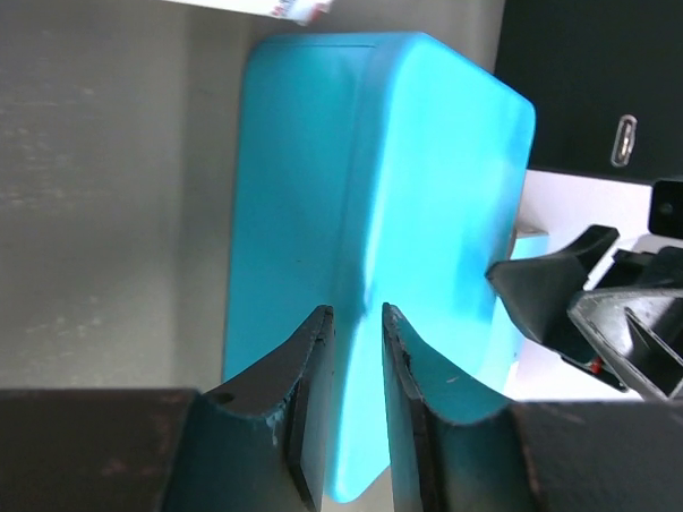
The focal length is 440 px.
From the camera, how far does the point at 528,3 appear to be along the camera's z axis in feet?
1.23

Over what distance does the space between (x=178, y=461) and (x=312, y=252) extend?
0.418 ft

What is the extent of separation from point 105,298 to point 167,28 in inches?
3.40

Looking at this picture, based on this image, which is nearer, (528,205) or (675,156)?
(675,156)

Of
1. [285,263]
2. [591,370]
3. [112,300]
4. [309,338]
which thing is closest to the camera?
[309,338]

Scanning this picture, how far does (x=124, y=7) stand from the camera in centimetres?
12.5

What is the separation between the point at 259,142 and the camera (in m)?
0.17

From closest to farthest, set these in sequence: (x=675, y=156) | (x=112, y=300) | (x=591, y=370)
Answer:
(x=112, y=300) → (x=591, y=370) → (x=675, y=156)

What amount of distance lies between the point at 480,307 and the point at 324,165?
0.17 metres

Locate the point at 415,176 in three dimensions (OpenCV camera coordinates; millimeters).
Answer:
(27, -29, 161)

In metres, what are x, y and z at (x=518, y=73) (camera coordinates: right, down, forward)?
(0.160, -0.166, 0.395)

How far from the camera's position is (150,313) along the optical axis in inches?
6.16

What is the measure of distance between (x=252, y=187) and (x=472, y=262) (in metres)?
0.13

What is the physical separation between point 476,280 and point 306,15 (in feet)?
0.56

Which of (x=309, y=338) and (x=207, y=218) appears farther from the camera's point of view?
(x=207, y=218)

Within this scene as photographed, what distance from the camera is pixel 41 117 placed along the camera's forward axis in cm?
11.5

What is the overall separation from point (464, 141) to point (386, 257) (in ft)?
0.23

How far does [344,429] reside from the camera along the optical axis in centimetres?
16.4

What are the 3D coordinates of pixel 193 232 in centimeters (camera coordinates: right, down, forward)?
(-5.4, -0.9, 16.4)

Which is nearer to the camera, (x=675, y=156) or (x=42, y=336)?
(x=42, y=336)

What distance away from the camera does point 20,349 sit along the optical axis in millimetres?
124

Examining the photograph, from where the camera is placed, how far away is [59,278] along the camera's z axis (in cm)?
12.8

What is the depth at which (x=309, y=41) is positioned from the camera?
15.3 cm
